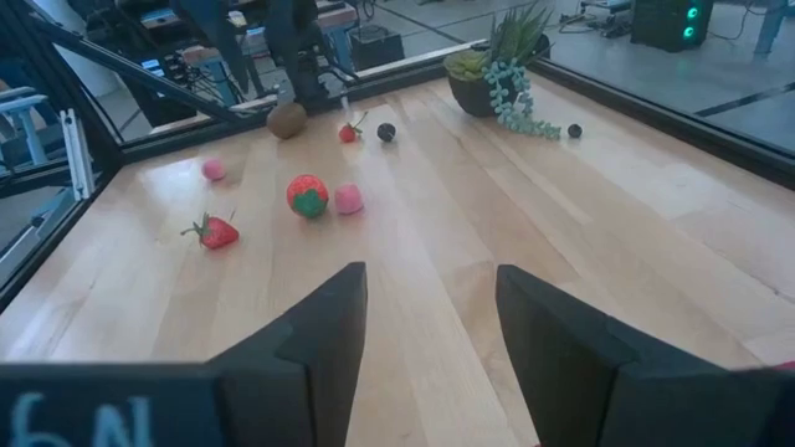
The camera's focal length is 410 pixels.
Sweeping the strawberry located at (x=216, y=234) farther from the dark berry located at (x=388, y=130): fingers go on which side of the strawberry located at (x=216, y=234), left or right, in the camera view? Right
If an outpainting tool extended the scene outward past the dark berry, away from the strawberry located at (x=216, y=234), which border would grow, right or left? Right
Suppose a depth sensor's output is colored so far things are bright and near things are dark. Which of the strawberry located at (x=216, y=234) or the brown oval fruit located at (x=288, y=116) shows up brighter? The brown oval fruit
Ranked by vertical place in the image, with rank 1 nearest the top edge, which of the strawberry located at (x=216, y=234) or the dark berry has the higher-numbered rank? The strawberry
